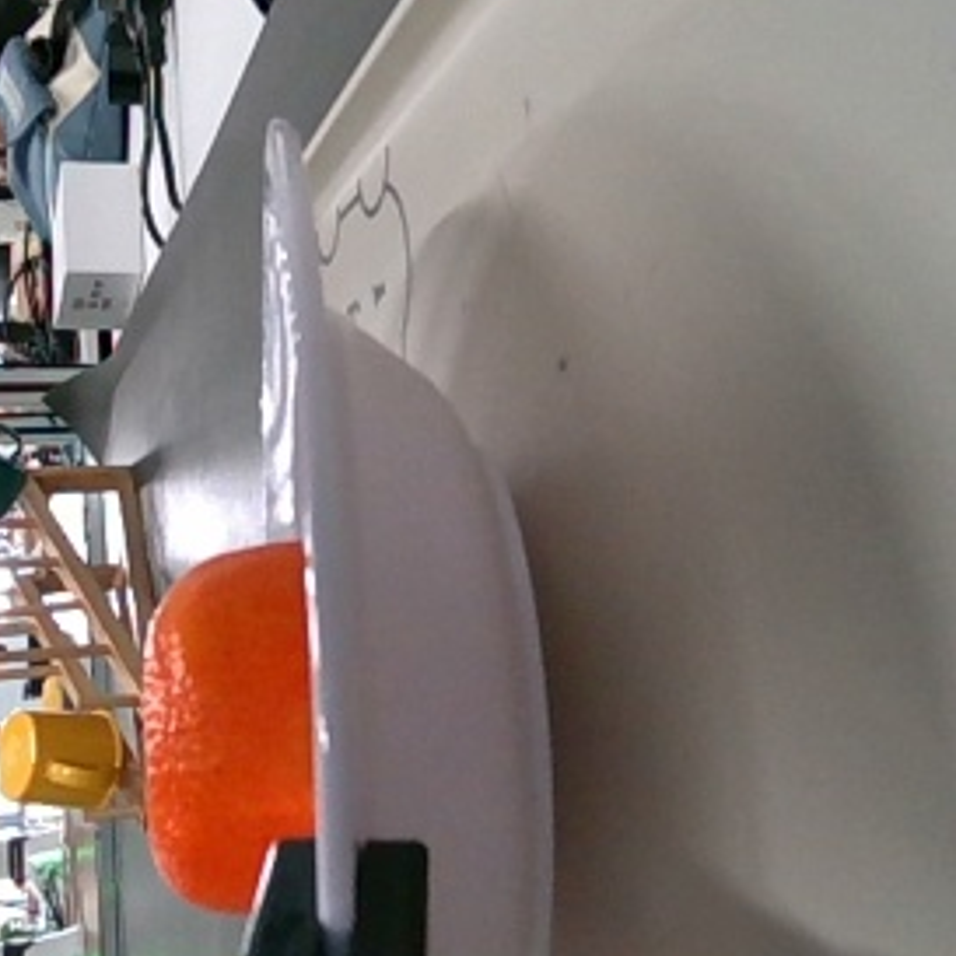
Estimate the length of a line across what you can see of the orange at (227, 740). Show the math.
Physical size ≈ 5.8 cm
Edge pixels: (227, 555), (227, 912)
Size in pixels = 912 − 555 = 357 px
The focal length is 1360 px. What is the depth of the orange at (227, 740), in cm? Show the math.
Depth = focal length × physical size / size in pixels = 1360 × 5.8 / 357 = 22.1 cm
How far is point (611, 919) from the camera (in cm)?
20.8
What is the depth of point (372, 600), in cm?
16.9
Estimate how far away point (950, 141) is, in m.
0.130
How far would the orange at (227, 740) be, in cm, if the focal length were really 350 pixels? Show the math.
Depth = focal length × physical size / size in pixels = 350 × 5.8 / 357 = 5.7 cm
